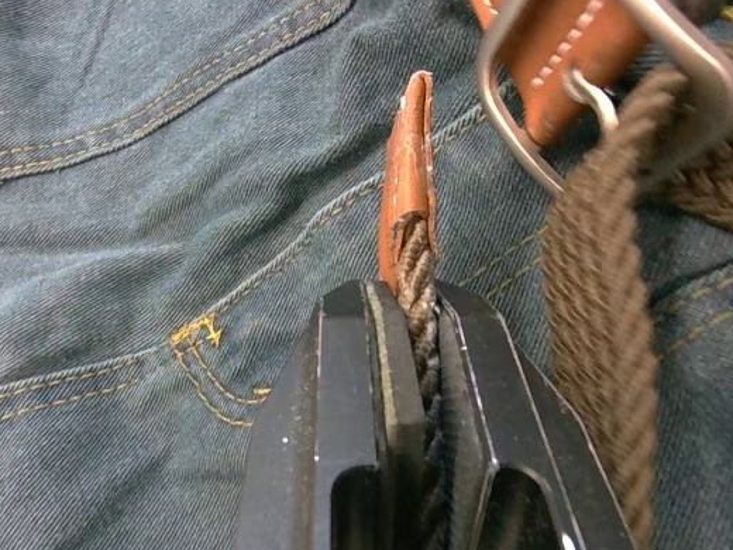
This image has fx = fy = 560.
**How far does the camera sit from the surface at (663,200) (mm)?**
Somewhere near 100mm.

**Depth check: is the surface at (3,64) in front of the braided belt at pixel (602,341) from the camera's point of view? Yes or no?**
No

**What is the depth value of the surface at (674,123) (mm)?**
Its depth is about 86mm.

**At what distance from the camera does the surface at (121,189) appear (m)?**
Roughly 0.176m.

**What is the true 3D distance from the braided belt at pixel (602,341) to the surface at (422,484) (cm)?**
Roughly 3.1cm in a straight line.

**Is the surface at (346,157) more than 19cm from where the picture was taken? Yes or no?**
No

